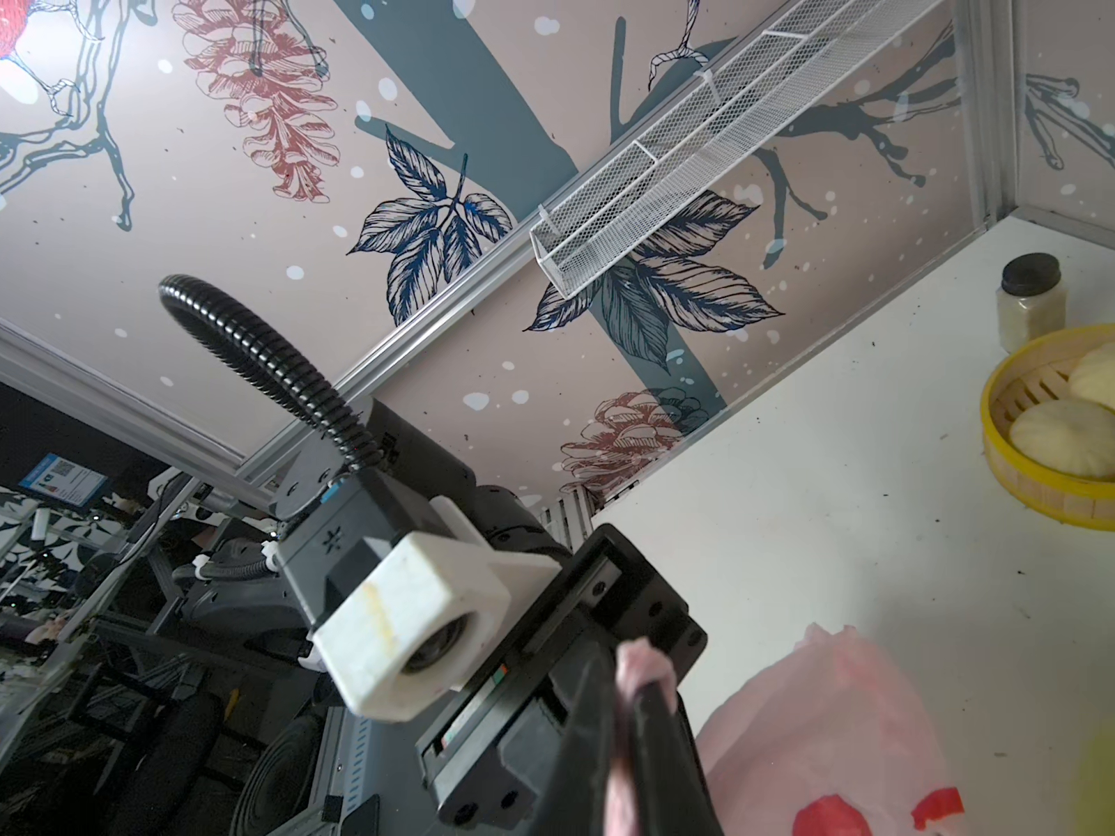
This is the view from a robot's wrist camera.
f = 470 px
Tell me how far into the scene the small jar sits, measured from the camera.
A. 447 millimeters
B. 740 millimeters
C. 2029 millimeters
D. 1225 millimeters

A.

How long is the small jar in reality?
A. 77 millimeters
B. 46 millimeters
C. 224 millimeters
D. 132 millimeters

A.

